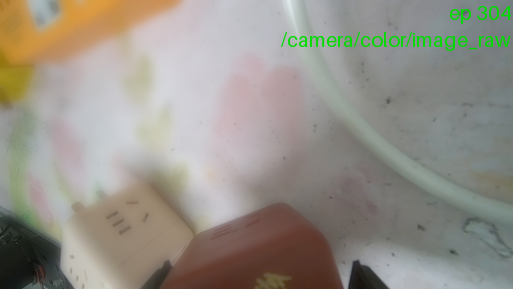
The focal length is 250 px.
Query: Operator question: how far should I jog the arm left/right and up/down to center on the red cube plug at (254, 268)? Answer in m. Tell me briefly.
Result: That's 0.002 m to the left and 0.029 m up.
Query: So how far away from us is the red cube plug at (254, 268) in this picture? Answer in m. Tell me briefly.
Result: It's about 0.067 m away.
